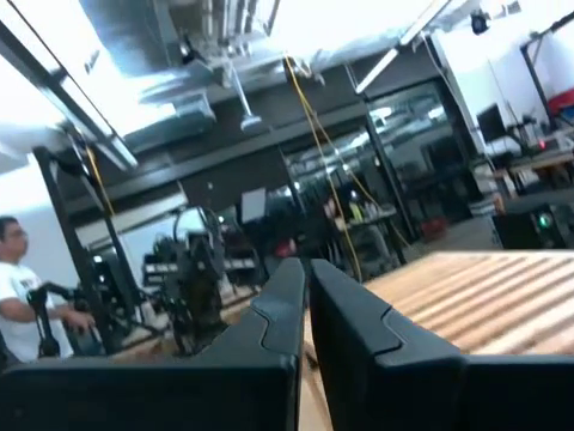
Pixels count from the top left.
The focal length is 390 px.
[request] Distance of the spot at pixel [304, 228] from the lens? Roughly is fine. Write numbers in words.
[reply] four hundred eighty-nine centimetres
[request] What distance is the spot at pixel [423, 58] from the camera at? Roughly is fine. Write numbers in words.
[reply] five hundred thirty-six centimetres
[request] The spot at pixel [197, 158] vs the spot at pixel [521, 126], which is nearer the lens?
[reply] the spot at pixel [521, 126]
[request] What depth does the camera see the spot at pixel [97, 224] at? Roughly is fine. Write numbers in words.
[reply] three hundred seventy-five centimetres
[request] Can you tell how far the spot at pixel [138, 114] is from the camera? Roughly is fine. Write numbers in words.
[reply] four hundred seventeen centimetres
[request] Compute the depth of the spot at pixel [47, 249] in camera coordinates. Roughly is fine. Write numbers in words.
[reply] two hundred thirty-five centimetres
